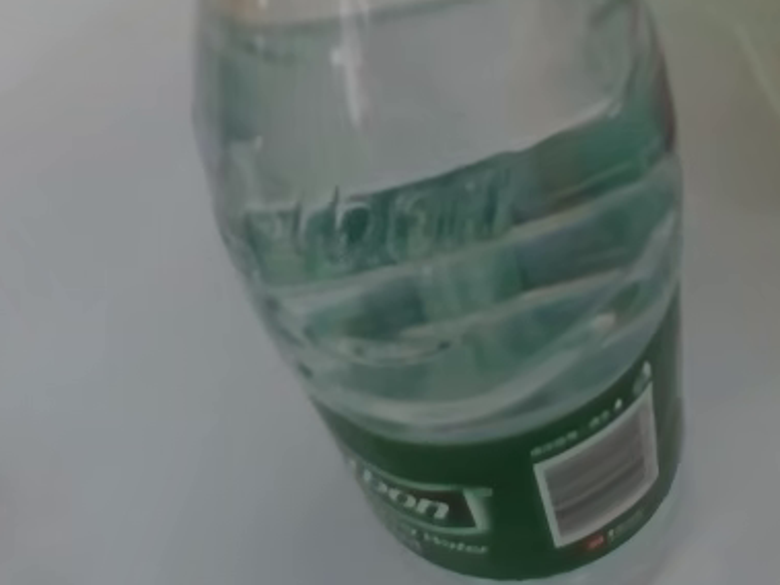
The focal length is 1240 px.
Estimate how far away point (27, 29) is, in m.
0.353
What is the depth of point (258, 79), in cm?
13.6
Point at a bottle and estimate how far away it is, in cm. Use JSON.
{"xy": [433, 118], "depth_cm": 13.2}
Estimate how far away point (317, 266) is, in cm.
14.7
